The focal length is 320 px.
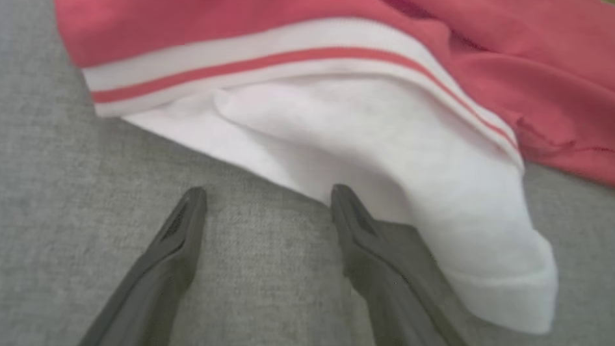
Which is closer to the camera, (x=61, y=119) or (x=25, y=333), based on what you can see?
(x=25, y=333)

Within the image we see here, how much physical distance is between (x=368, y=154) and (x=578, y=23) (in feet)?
0.59

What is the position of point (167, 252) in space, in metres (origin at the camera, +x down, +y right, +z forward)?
(0.019, -0.033, 0.072)

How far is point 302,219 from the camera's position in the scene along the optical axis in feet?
0.34

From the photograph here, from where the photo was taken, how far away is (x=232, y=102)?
0.10 metres

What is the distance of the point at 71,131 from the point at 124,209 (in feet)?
0.10

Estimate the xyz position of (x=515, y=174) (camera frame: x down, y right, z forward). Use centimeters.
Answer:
(0.0, 6.1, 10.0)

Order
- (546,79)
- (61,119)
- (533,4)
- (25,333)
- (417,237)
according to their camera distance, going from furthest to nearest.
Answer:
1. (533,4)
2. (546,79)
3. (417,237)
4. (61,119)
5. (25,333)

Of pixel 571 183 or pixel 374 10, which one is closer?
pixel 374 10

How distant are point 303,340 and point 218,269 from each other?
30 millimetres

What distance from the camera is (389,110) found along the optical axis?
0.297ft

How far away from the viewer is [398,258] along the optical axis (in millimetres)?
79

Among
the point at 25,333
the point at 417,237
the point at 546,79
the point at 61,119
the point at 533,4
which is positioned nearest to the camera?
the point at 25,333

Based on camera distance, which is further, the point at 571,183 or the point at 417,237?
the point at 571,183

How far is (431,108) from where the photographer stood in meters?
0.09

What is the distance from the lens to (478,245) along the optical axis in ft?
0.29

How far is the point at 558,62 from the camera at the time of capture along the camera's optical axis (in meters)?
0.15

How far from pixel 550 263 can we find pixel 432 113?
52 mm

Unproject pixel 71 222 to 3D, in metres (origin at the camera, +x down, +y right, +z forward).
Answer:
(0.014, -0.065, 0.079)

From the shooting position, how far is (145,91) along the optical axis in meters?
0.09

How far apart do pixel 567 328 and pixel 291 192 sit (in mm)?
108

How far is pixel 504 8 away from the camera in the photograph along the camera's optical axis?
0.517 ft
